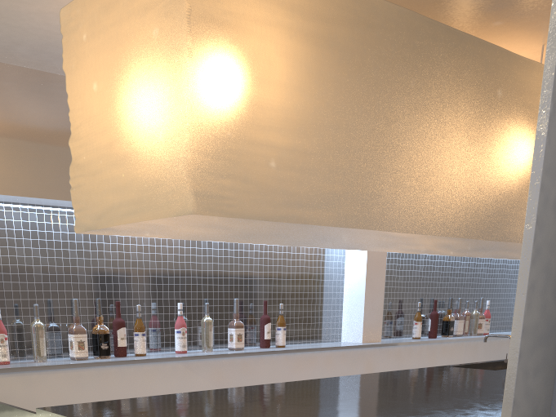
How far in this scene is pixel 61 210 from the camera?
2.34 metres

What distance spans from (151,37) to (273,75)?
0.72 feet

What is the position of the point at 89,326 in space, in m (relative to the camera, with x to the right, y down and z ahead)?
(-0.64, 0.36, 2.34)

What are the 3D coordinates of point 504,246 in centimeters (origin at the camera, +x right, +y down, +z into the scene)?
(84, 14, 277)

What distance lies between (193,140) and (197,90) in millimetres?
76

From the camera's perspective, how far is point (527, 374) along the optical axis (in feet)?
1.98

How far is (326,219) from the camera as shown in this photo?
4.90 feet

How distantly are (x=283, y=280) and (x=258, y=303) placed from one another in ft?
0.55

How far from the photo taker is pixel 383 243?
230 cm

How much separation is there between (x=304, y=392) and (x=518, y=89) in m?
0.89

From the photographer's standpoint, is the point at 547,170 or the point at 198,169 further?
the point at 198,169

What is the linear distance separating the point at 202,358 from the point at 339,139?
3.65ft

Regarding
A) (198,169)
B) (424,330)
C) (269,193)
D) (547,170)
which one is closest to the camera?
(547,170)

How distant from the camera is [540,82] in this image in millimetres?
2046

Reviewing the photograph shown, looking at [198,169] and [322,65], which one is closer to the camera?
[198,169]

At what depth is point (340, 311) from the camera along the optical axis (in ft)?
10.5

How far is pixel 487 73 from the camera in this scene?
188 cm

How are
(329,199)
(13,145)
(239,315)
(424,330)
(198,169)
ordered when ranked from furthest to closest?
(424,330) → (239,315) → (13,145) → (329,199) → (198,169)

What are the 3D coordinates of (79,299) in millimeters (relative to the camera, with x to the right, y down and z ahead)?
(-664, 272, 2331)

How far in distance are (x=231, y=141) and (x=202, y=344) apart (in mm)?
1359

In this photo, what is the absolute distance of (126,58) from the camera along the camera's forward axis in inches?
56.3

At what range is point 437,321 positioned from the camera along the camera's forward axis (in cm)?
348

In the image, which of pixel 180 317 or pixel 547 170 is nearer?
pixel 547 170
